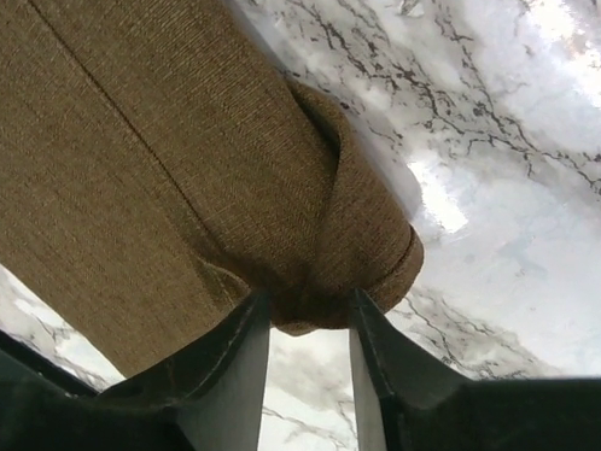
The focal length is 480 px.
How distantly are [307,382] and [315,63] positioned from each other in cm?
16.6

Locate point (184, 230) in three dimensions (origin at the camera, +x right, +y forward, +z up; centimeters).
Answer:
(-4.5, 18.8, -0.2)

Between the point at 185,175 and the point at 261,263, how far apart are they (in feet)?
0.141

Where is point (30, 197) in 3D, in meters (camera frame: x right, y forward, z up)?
(-0.112, 0.204, 0.012)

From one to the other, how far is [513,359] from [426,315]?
49 mm

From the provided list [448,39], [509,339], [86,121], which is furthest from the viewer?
[509,339]

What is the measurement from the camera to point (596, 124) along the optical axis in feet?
0.493

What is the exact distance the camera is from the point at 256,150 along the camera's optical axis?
0.162 metres

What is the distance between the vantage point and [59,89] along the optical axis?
0.171 m

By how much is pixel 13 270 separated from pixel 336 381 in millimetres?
163

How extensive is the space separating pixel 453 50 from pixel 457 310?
111 millimetres

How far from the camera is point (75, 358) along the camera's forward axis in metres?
0.280

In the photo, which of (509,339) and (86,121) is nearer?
(86,121)

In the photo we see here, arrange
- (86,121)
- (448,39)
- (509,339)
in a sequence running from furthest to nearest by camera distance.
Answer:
(509,339)
(86,121)
(448,39)

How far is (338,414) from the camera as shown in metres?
0.261

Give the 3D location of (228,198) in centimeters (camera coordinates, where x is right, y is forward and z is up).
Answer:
(-2.6, 17.4, 1.0)

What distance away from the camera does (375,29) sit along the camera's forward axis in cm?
14.9

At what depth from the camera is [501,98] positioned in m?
0.152

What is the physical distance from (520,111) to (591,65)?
0.078 ft

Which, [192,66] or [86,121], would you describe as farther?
[86,121]

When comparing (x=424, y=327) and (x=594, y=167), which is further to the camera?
(x=424, y=327)

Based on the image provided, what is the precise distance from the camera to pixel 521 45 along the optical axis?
14.2 centimetres

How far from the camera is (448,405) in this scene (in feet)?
0.130
